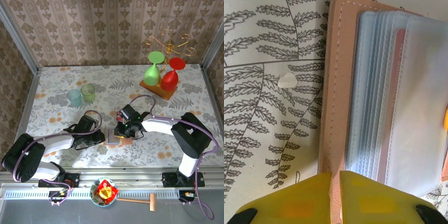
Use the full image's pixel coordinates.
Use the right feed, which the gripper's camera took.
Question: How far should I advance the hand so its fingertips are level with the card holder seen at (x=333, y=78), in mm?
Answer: It's 11 mm.

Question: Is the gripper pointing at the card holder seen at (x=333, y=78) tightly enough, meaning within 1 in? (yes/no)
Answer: no

